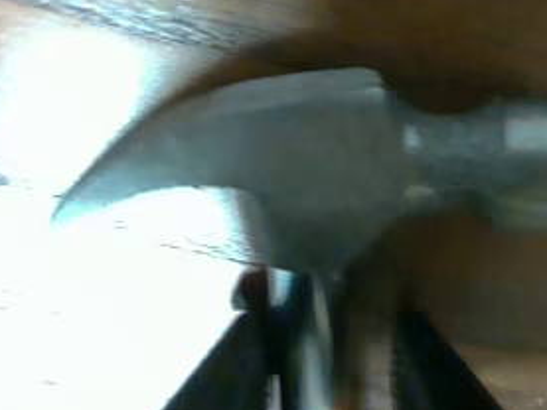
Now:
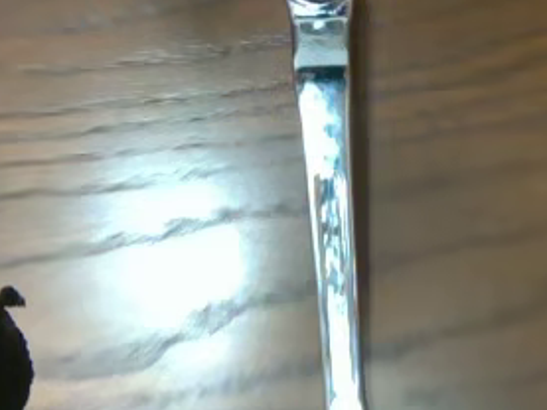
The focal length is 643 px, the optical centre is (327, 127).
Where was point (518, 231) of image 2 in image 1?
out of view
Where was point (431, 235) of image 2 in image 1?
out of view
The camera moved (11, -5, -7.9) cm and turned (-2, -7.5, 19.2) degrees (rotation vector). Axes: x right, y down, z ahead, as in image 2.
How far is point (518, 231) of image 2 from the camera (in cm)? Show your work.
Match in image 1: out of view, so can't triangulate
Depth ≈ 15.0 cm
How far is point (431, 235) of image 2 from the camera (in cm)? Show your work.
Match in image 1: out of view, so can't triangulate
Depth ≈ 15.1 cm
